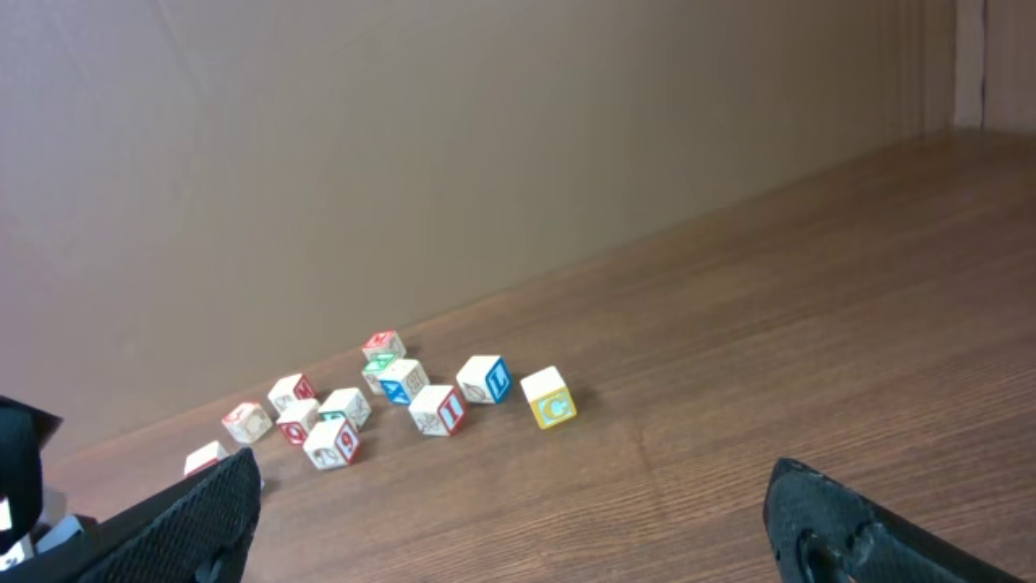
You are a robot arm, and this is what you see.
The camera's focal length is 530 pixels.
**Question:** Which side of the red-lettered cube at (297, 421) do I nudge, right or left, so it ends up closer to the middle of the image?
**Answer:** Left.

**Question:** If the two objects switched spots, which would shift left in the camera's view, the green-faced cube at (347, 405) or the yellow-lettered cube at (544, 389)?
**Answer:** The yellow-lettered cube.

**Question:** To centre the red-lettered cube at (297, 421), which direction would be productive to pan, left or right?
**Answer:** Left.

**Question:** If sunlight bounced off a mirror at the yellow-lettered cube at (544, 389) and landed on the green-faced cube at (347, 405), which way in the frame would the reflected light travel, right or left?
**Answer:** Left.

